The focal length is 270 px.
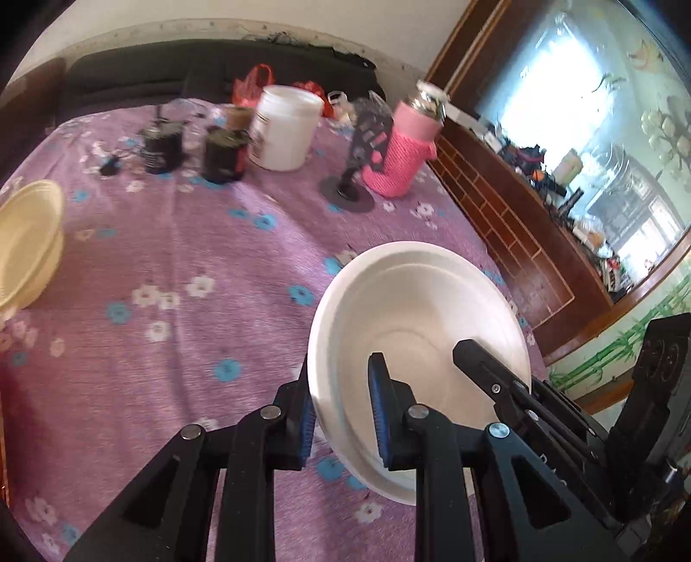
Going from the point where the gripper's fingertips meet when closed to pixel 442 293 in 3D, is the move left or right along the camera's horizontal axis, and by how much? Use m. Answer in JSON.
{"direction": "right", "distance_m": 0.058}

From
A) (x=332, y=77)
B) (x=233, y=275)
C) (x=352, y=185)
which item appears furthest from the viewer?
(x=332, y=77)

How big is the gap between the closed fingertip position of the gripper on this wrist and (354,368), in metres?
0.008

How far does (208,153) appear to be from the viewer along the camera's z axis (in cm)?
24.8

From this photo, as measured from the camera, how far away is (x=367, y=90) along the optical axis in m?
1.100

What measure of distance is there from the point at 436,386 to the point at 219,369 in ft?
0.483

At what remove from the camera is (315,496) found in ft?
0.461

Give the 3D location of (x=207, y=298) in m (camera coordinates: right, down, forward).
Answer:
(-0.112, 0.006, 0.196)

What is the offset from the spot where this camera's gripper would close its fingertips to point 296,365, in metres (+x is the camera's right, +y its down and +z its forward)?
(-0.037, 0.021, 0.063)

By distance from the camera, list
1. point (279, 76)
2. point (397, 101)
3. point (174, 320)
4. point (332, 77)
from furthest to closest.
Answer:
1. point (397, 101)
2. point (332, 77)
3. point (279, 76)
4. point (174, 320)

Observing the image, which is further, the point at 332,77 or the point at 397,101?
the point at 397,101

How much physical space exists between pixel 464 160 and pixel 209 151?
1.066 m

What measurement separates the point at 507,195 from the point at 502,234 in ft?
0.498

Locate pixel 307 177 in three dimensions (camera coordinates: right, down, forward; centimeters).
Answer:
(-5.2, -15.8, 34.4)

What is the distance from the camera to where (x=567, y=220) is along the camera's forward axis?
0.707 meters

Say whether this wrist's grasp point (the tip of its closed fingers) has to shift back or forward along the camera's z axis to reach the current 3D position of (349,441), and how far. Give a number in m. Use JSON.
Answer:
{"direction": "back", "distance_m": 0.047}

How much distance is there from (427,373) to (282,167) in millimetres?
313

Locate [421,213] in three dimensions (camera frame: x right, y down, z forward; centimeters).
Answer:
(12.0, -12.2, 39.4)

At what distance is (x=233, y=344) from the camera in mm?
185

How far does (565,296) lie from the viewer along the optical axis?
656 millimetres

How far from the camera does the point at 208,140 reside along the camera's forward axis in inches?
9.44

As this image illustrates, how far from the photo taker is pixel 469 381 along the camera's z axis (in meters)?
0.146

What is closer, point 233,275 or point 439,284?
point 439,284

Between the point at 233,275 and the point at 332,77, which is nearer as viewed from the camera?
the point at 233,275

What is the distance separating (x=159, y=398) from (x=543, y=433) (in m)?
0.218

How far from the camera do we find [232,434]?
2.80 inches

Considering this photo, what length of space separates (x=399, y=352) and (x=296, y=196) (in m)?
0.238
